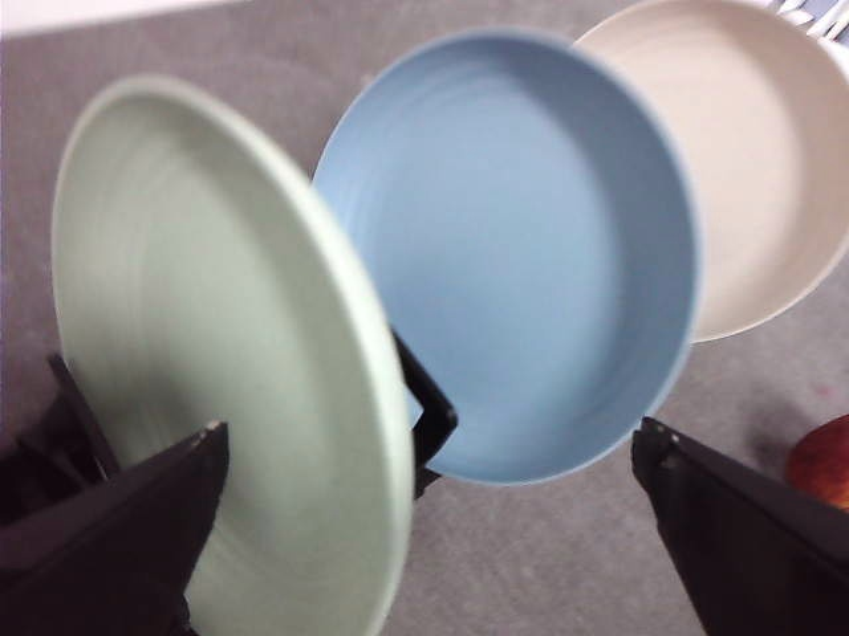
<question>On screen, must the apple at (817, 463) move down or up to reach the blue plate at (508, 192)?</question>
<answer>up</answer>
<question>gripper needs to avoid the apple at (817, 463) — move left or right?</question>
<answer>left</answer>
<question>Toward which side edge of the image should the blue plate at (508, 192) be moved to line up with the gripper?</question>
<answer>left</answer>
